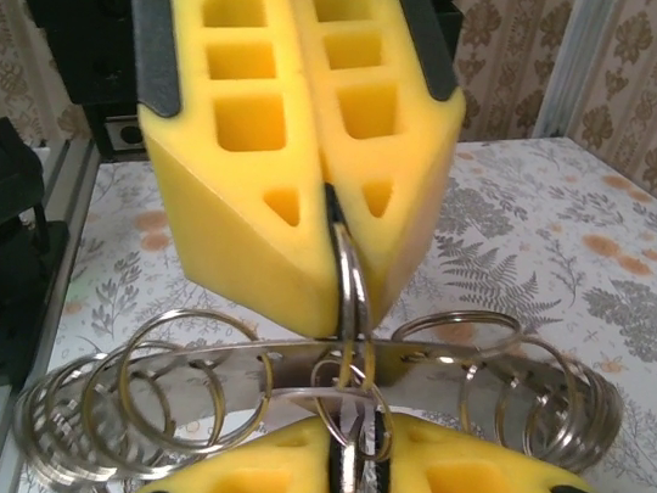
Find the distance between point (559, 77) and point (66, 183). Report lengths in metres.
0.755 metres.

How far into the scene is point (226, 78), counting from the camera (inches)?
3.1 inches.

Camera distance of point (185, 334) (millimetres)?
392 millimetres.

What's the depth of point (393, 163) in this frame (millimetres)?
71 millimetres.

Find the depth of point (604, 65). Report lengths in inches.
28.7 inches.

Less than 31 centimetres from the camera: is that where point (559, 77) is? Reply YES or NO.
NO.

